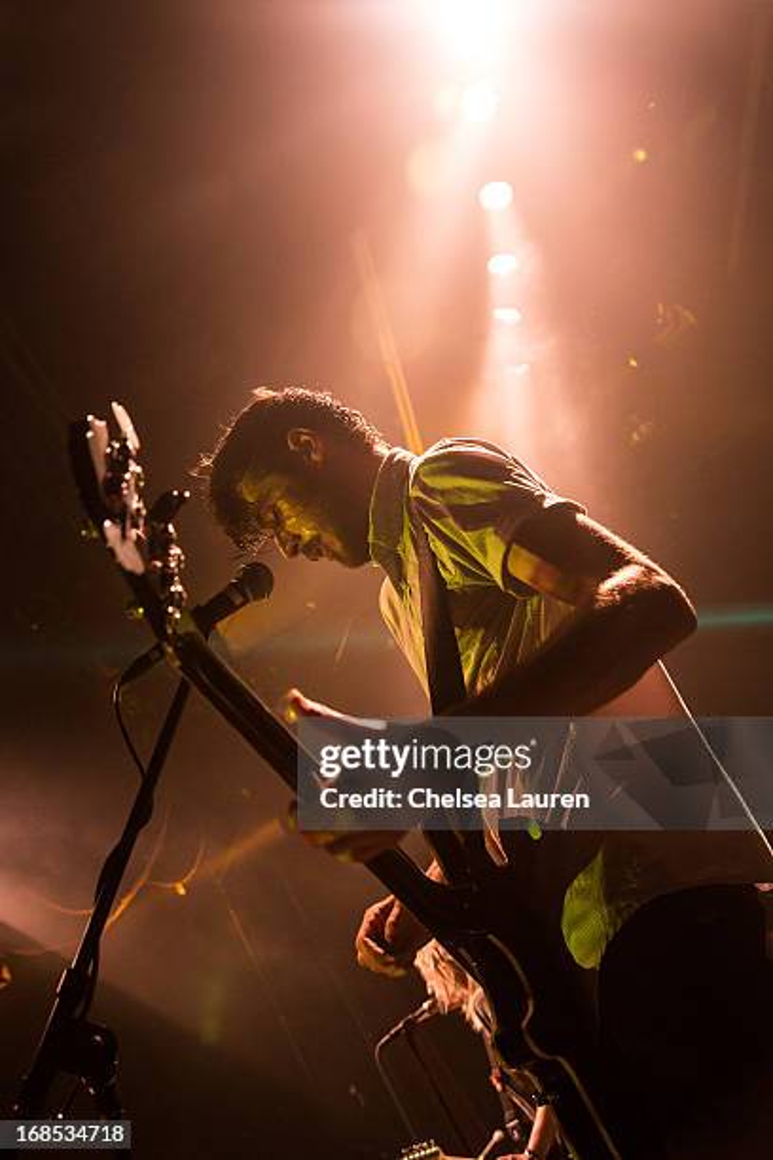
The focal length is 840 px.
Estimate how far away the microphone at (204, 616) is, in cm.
129.6
